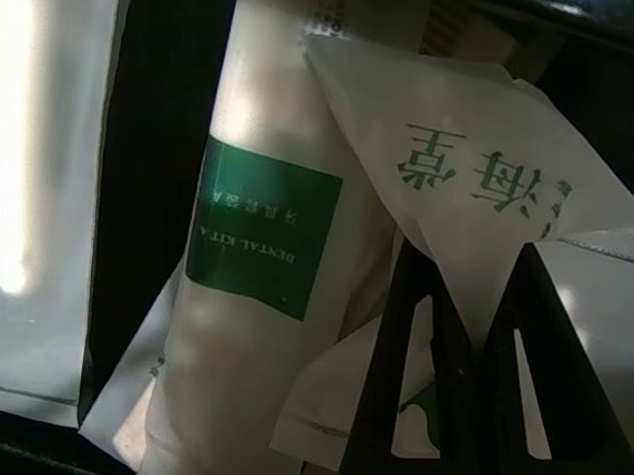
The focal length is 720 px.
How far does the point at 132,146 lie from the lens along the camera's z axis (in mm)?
148

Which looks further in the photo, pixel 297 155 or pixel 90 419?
pixel 90 419

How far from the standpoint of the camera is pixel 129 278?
0.522 feet

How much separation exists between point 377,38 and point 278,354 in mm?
63

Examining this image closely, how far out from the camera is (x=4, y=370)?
165mm

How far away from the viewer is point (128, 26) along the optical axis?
0.460 feet

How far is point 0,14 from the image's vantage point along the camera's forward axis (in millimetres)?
140

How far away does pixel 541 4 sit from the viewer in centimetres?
8.3

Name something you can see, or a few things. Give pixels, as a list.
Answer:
- small white sachet (471, 168)

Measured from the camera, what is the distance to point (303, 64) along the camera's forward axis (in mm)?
125

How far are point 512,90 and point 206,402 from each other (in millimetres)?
88

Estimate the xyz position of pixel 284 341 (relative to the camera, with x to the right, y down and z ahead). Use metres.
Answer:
(-0.006, 0.021, 0.142)

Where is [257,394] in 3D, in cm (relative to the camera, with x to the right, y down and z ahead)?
(-1.2, 3.2, 14.9)

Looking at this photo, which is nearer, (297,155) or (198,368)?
(297,155)

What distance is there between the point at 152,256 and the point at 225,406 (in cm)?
3.5

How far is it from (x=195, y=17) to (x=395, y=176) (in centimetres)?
5.0

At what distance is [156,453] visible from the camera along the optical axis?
0.528 feet

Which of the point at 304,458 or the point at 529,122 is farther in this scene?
the point at 304,458
